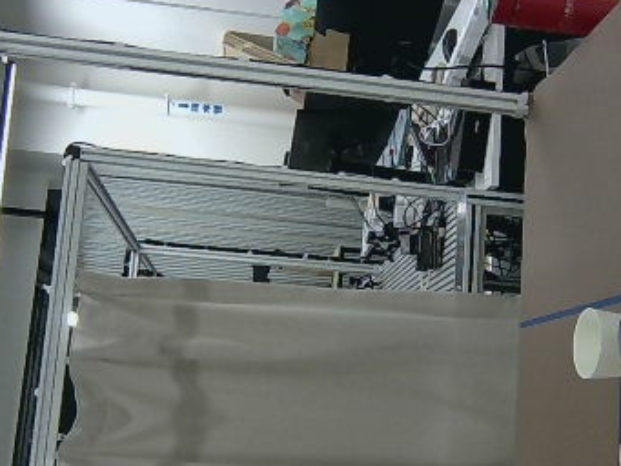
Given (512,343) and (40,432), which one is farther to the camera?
(512,343)

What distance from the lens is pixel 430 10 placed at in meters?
2.213

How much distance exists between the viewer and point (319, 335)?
1.952 meters

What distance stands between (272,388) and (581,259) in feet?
3.149

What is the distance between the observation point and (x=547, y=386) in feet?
4.018

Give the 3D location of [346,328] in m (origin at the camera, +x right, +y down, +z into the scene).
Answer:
(0.085, 0.224, 1.958)

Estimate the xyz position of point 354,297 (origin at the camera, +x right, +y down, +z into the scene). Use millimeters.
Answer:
(103, 153, 1981)

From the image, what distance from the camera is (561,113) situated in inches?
50.82

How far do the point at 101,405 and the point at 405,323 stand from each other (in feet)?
2.349

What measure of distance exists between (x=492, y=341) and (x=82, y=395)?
0.952m

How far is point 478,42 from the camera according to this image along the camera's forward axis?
2270 millimetres

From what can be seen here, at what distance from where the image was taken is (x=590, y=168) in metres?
1.156

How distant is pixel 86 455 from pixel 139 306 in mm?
349

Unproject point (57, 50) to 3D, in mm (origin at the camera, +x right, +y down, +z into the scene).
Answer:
(-408, -294, 1418)

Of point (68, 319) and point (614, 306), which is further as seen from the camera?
point (68, 319)

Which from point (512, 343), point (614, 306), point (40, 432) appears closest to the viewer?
point (614, 306)

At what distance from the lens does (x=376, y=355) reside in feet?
6.399

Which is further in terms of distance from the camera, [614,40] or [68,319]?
[68,319]

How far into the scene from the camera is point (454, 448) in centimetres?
192.5

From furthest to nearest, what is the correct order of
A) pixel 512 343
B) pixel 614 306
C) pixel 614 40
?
pixel 512 343 → pixel 614 40 → pixel 614 306

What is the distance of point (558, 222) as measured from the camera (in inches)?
49.49

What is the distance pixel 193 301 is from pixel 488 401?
0.731m

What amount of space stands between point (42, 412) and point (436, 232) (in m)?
1.055
